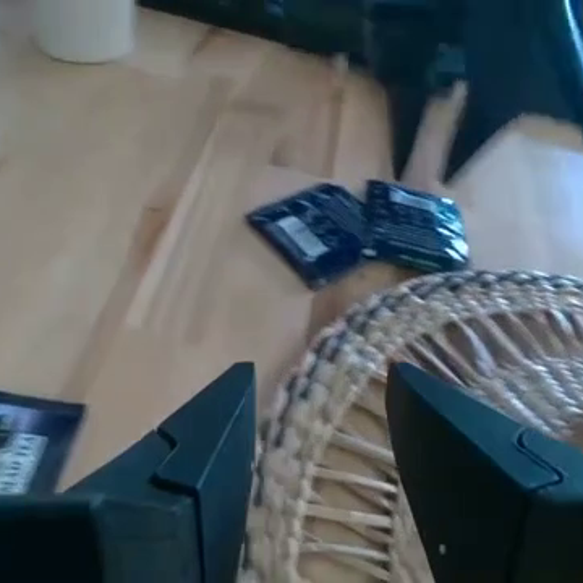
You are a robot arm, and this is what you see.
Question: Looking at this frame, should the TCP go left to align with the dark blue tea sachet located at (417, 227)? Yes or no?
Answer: No.

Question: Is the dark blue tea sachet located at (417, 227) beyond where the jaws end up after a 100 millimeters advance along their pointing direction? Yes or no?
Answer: Yes.

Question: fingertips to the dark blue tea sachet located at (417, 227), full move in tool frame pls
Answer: 74 millimeters to the right / 21 millimeters down / 226 millimeters forward.

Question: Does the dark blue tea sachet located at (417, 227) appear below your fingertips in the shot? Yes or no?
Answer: No.

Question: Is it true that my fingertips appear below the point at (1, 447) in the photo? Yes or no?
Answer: No.

